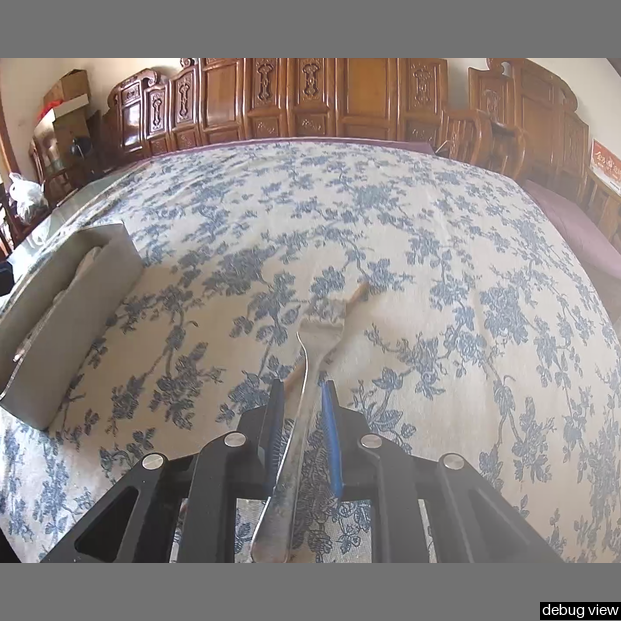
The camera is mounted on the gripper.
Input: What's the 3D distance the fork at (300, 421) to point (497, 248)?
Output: 26.5 cm
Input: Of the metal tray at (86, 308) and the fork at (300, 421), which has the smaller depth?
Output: the fork
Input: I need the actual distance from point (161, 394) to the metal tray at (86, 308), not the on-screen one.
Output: 10.8 cm
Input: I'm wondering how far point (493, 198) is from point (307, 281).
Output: 36.8 cm
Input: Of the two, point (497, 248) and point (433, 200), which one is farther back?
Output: point (433, 200)
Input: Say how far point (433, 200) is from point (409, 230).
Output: 10.1 cm
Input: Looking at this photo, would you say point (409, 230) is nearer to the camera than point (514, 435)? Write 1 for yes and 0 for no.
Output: 0
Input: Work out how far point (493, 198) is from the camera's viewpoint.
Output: 33.6 cm
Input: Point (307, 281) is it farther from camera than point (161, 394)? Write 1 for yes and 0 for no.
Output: 1
